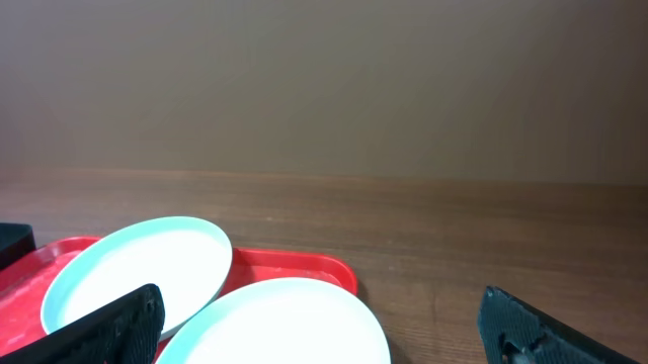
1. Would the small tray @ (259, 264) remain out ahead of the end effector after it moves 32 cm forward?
no
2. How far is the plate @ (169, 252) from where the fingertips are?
36.8 cm
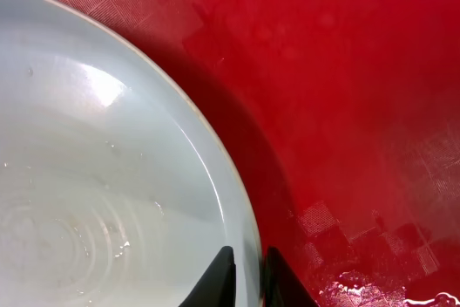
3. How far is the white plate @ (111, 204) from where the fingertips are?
5.9 cm
